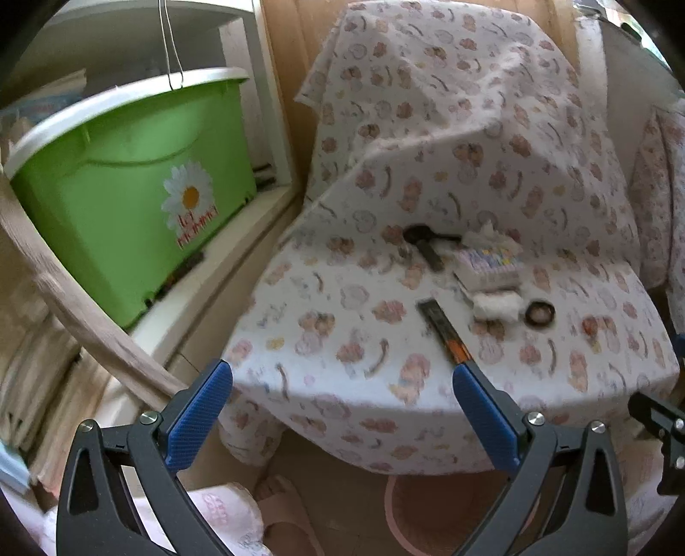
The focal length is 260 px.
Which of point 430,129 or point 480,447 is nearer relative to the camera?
point 480,447

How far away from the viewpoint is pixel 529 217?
0.913 feet

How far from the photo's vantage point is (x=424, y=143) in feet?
0.87

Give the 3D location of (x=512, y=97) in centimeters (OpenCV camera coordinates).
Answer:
(24.0, -26.4, 23.7)

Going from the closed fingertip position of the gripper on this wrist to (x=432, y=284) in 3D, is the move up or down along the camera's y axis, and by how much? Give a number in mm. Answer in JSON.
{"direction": "up", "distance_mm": 36}

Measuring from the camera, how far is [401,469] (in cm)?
26.8

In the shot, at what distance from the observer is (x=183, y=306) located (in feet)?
0.94

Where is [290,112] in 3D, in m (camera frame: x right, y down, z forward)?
(-0.132, -0.453, 0.571)

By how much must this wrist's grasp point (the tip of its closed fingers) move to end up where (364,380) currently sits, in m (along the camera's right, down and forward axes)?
(0.020, 0.044, 0.077)

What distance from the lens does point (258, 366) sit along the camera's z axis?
0.758 feet

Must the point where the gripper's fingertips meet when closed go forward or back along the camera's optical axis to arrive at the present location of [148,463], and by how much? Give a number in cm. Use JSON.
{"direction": "back", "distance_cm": 8.8}

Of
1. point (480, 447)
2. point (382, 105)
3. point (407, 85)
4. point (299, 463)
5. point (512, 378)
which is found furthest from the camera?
point (299, 463)

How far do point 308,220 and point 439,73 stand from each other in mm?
328

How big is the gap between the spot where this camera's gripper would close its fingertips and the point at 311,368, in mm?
103

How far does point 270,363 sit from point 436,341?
6.10 inches

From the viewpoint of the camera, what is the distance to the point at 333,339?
245 mm

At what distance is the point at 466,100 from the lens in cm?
28.5

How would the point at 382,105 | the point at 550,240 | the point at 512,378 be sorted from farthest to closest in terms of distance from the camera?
the point at 382,105 → the point at 550,240 → the point at 512,378

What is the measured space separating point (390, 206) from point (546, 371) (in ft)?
0.85

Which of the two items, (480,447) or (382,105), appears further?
(382,105)

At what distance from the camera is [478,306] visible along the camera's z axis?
0.744ft

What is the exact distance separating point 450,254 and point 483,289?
0.08 m

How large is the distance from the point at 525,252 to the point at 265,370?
35.1 cm

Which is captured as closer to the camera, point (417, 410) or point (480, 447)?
point (417, 410)

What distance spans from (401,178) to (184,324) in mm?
322

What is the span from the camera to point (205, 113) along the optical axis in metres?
0.30

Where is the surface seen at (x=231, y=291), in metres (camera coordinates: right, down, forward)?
(-0.166, 0.010, 0.377)
